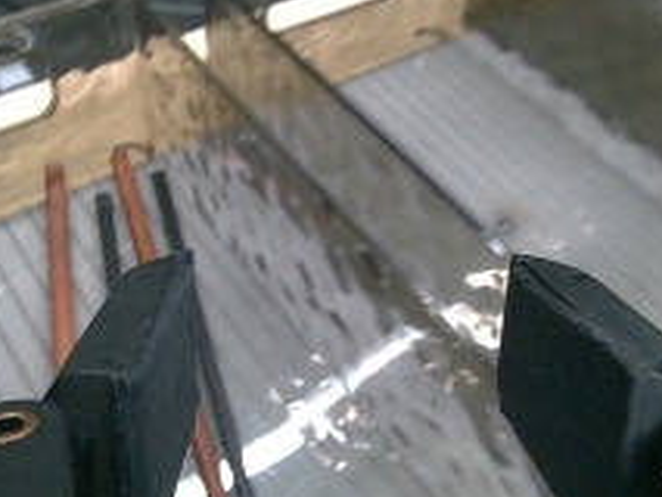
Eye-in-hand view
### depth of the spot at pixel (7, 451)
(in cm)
About 6.1 cm

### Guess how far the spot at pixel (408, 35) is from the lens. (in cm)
About 37.2 cm

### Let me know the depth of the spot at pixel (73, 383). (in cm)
About 7.1 cm

